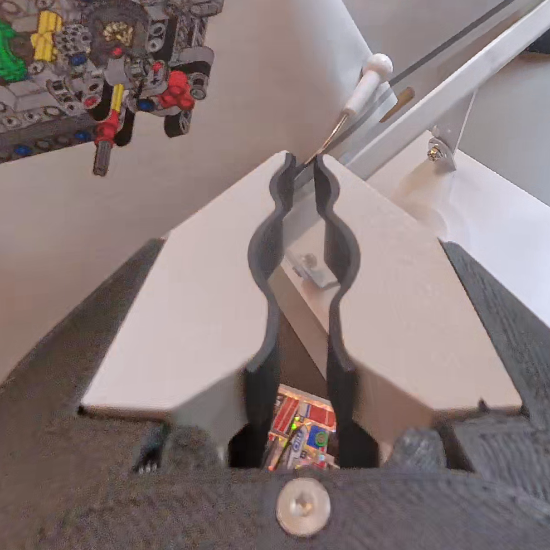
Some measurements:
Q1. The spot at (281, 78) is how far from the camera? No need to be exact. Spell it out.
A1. fourteen centimetres

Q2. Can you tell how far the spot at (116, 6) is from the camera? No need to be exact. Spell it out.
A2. twelve centimetres

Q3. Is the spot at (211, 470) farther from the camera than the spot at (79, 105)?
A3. no

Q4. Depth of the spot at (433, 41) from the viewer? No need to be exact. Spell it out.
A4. sixteen centimetres

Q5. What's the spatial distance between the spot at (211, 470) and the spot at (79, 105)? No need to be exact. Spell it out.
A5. eleven centimetres

